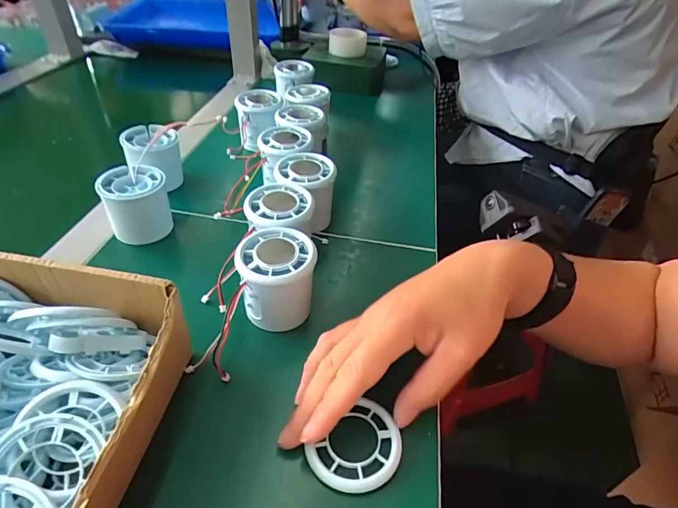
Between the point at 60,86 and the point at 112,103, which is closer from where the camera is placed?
the point at 60,86

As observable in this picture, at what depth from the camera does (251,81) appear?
0.71 m

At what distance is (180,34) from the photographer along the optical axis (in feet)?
2.46

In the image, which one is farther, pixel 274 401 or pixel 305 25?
pixel 305 25

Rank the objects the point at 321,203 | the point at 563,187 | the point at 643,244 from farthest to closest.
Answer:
the point at 643,244
the point at 563,187
the point at 321,203

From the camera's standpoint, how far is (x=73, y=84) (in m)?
0.76

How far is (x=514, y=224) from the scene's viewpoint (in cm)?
32.5

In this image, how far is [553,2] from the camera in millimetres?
546

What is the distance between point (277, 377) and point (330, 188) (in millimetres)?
173

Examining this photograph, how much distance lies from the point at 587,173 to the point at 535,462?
1.955 ft

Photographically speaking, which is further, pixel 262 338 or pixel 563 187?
pixel 563 187

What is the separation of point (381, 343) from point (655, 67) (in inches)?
25.08

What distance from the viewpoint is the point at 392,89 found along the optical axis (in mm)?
742

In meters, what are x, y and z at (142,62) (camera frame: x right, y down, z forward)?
(-0.403, -0.393, 0.872)

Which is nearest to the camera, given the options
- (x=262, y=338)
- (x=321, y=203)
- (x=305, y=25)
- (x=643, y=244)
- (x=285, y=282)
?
(x=285, y=282)

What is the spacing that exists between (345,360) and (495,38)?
0.54 metres

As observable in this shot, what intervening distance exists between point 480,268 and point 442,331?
0.170ft

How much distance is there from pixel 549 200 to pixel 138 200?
0.59m

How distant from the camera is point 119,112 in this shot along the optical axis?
39.93 inches

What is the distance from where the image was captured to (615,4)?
550 millimetres

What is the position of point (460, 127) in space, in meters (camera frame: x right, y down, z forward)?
(0.384, -0.400, 1.348)

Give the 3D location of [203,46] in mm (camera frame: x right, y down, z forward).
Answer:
(-240, -366, 752)

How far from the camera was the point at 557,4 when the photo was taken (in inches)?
21.51
